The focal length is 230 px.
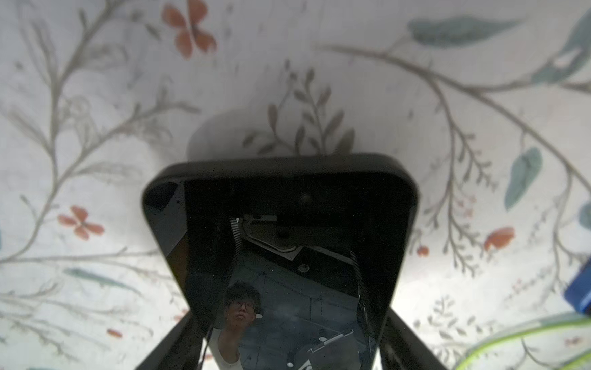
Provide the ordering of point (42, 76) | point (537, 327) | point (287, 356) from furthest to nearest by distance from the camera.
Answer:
1. point (537, 327)
2. point (287, 356)
3. point (42, 76)

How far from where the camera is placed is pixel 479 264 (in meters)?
0.102

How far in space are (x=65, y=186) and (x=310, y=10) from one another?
9.1 cm

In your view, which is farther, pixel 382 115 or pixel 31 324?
pixel 31 324

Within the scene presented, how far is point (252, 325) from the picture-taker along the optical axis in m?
0.091

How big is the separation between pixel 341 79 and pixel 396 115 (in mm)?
20

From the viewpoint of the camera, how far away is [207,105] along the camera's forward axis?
2.45 inches

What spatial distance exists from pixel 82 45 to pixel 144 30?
0.016 meters

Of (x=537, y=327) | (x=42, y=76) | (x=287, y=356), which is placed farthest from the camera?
(x=537, y=327)

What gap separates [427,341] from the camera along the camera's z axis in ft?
0.433

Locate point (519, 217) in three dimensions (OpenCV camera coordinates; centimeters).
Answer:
(8.6, 1.2, 9.1)

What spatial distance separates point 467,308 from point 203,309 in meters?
0.128

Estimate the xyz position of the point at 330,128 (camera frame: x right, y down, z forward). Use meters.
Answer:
(0.010, -0.015, 0.067)

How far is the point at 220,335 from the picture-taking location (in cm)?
9.2

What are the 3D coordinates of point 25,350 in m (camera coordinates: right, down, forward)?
(-0.146, 0.083, 0.116)

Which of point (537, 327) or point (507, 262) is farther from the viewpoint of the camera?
point (537, 327)

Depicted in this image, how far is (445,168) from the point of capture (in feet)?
0.256

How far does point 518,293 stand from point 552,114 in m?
0.087

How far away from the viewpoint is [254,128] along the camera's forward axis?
0.216 feet

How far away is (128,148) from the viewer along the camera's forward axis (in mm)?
67

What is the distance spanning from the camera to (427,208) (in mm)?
86

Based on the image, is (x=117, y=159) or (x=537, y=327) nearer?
(x=117, y=159)
